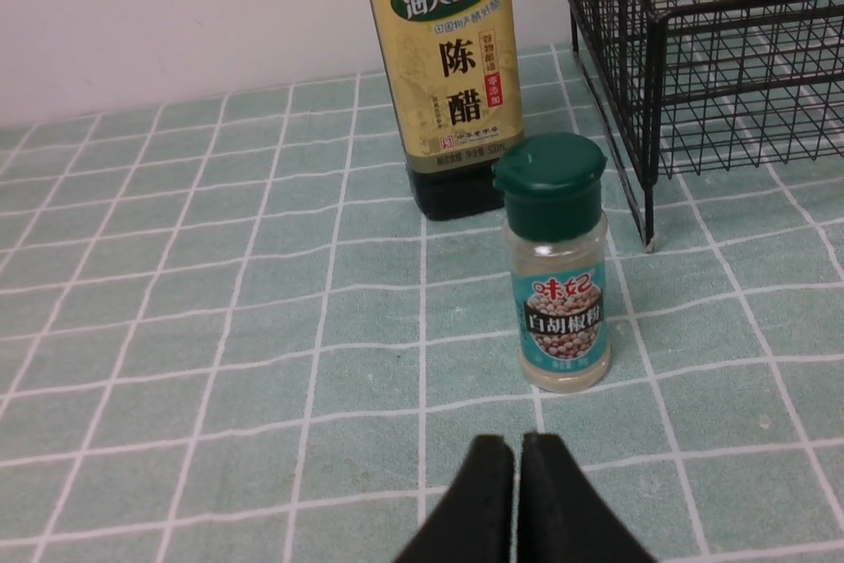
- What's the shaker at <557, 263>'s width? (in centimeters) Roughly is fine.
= 3
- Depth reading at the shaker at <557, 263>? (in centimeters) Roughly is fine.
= 26
